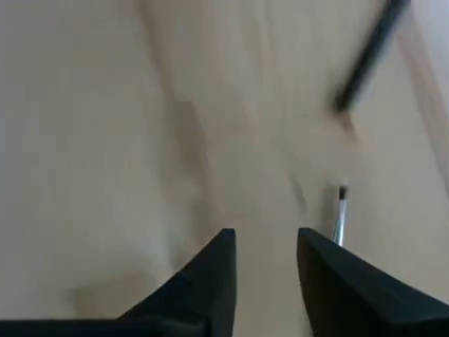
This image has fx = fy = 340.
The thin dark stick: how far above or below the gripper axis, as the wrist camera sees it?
2.7 in up
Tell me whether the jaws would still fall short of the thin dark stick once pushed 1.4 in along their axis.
Yes
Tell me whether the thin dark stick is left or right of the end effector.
Right
